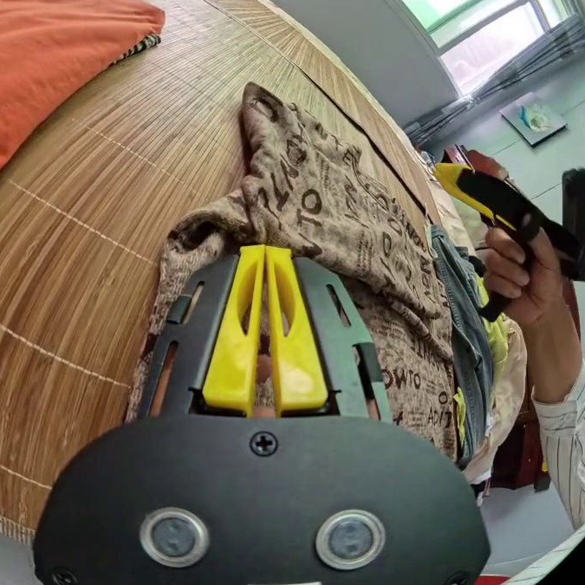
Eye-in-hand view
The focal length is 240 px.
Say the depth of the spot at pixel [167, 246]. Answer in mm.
157 mm
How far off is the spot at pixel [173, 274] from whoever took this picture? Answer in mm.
149 mm
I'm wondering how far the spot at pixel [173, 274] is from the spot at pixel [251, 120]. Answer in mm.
221 mm
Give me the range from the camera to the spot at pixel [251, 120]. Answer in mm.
245 mm
